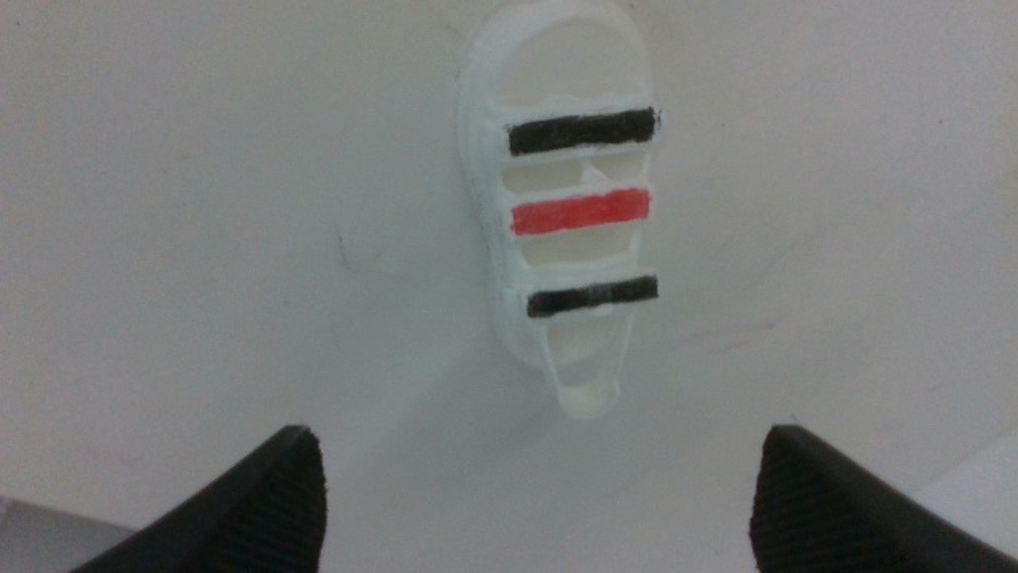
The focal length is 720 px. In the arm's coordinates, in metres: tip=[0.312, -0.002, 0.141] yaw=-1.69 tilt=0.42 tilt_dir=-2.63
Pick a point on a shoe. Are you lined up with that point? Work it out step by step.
Shoe: pixel (560, 201)
Going straight down, the gripper lands at: (427, 134)
Offset right in the image ≈ 0.029 m
Offset up in the image ≈ -0.004 m
Image right, in the arm's axes = (cos(yaw), sin(yaw)) = (cos(-1.69), sin(-1.69)) = (-0.119, -0.993)
Image up, in the arm's axes = (-sin(yaw), cos(yaw)) = (0.993, -0.119)
Move = offset right × image right + offset up × image up = 0.029 × (-0.119, -0.993) + (-0.004) × (0.993, -0.119) = (-0.007, -0.028) m
Goal = tip + move = (0.312, -0.002) + (-0.007, -0.028) = (0.305, -0.030) m
Distance to move = √((-0.007)² + (-0.028)²) = 0.029 m
Lined up (within 0.02 m)? 0.029 ≥ 0.02, so no
